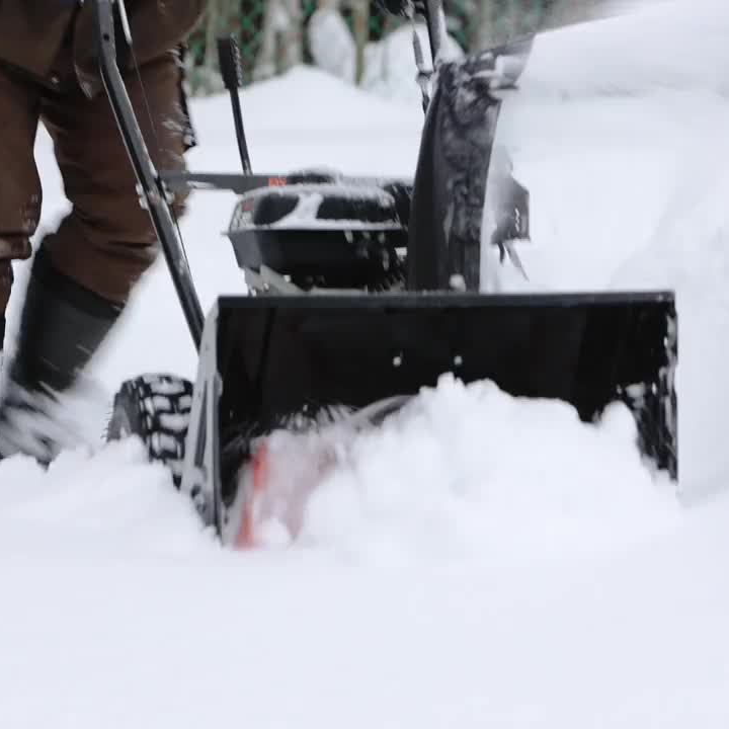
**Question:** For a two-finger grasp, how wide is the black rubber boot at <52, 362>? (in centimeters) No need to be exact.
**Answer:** Something like 16 cm.

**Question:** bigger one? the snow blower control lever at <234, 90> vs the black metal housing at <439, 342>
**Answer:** The black metal housing is physically larger.

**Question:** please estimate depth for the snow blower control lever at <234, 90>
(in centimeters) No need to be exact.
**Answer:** Estimated at 314 cm.

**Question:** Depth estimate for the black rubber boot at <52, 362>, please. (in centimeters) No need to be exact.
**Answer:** About 330 cm from the camera.

